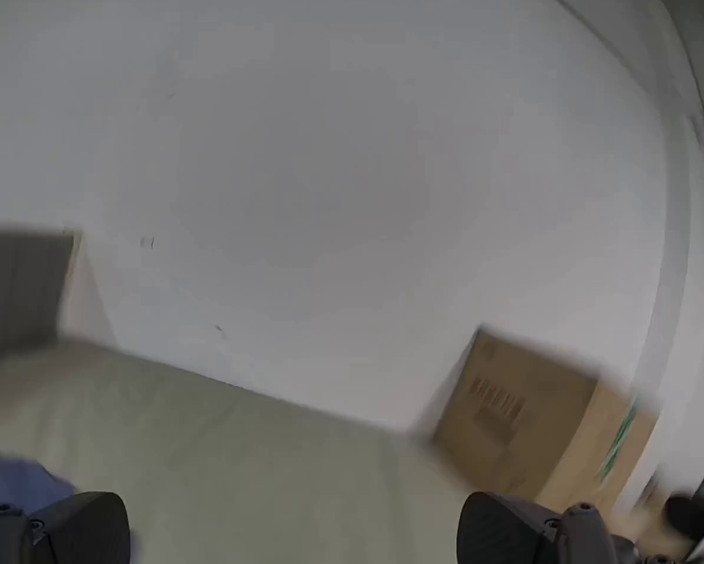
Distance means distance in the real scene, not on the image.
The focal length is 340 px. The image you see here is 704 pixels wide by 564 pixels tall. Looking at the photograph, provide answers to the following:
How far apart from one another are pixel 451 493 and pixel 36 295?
4.504 ft

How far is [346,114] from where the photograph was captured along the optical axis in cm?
110.8

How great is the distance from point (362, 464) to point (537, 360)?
0.625 metres

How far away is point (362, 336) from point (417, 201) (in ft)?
1.693

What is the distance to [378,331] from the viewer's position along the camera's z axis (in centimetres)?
117.7

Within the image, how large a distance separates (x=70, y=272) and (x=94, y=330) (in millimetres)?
226

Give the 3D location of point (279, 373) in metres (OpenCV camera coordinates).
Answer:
(-0.247, 0.310, 1.097)

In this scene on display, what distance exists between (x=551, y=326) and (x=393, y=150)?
987 millimetres

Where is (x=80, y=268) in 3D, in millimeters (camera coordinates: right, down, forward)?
(-927, -90, 909)

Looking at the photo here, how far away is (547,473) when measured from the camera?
28.07 inches

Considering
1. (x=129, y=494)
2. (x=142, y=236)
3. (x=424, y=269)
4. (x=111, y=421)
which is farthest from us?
(x=424, y=269)

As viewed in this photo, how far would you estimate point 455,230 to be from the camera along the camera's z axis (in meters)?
1.223

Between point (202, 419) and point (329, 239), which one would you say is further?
point (329, 239)

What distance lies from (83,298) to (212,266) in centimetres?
49.4

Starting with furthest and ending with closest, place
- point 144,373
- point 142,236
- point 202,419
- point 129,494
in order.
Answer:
point 142,236 > point 144,373 > point 202,419 > point 129,494

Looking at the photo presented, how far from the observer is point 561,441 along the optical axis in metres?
0.729

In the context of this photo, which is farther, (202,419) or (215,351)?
(215,351)

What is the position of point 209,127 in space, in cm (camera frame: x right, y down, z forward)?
(-45.0, -54.2, 100.3)

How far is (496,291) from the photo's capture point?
1.282 metres

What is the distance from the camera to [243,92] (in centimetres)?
102.2

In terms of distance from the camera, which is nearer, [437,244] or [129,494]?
[129,494]

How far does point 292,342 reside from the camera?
1104mm

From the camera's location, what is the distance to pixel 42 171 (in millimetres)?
844
